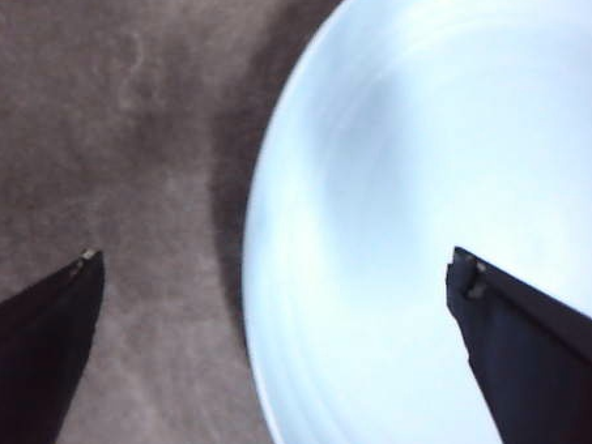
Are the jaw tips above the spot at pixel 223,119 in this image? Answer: No
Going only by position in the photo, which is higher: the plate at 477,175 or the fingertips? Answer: The plate at 477,175
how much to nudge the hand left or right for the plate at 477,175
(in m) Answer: Right 0.065 metres
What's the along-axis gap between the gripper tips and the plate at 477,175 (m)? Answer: Approximately 0.061 metres
